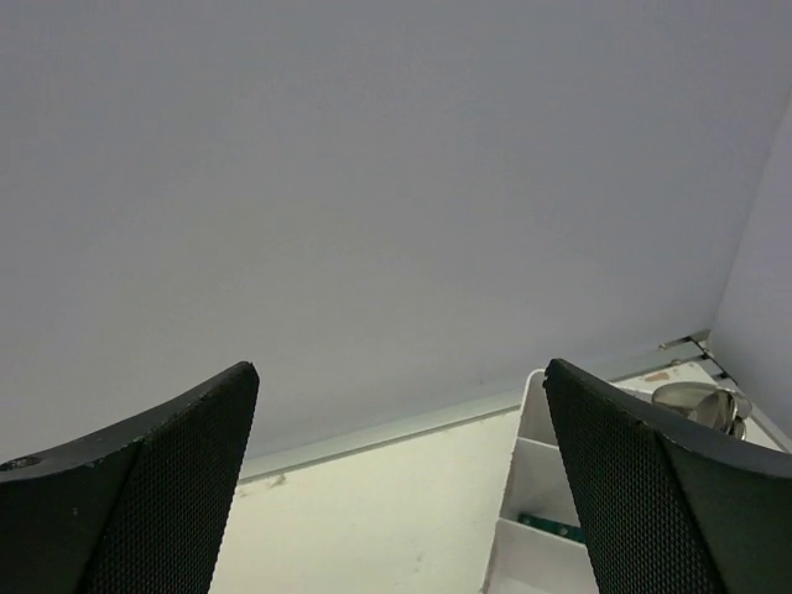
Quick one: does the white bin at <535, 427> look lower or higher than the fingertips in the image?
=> lower
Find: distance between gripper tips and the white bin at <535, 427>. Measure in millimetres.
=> 261 millimetres
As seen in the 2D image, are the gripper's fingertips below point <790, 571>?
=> no
